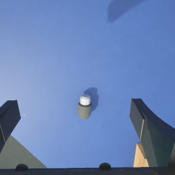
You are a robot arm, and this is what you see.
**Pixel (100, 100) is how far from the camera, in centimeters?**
Approximately 25.5 centimeters.

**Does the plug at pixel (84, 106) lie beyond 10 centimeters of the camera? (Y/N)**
Y.

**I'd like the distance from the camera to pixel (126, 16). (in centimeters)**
Approximately 21.2 centimeters.

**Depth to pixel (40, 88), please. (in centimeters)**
Approximately 24.1 centimeters.

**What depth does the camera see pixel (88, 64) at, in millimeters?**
Approximately 232 millimeters.

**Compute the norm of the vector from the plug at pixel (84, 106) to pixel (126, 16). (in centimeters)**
Approximately 13.7 centimeters.

